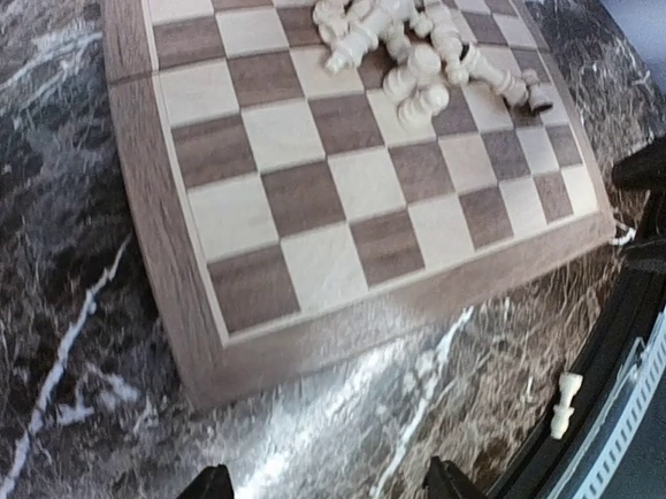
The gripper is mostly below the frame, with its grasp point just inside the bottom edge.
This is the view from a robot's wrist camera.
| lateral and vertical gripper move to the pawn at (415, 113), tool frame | 4 centimetres right and 9 centimetres up |
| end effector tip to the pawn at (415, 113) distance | 16 centimetres |
